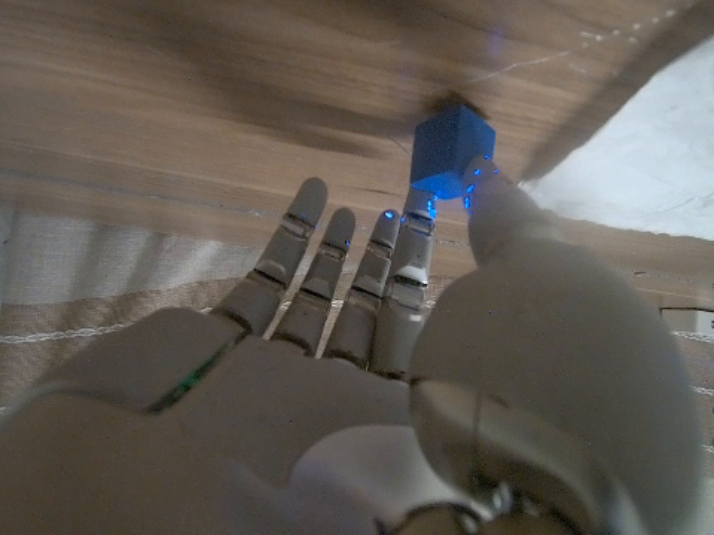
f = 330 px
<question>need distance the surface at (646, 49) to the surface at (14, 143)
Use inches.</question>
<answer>Roughly 15.2 inches</answer>
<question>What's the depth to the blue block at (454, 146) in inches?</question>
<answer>Roughly 5.1 inches</answer>
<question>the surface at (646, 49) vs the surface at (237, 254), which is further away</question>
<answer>The surface at (237, 254)</answer>
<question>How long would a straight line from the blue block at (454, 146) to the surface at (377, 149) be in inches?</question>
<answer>Roughly 2.5 inches</answer>
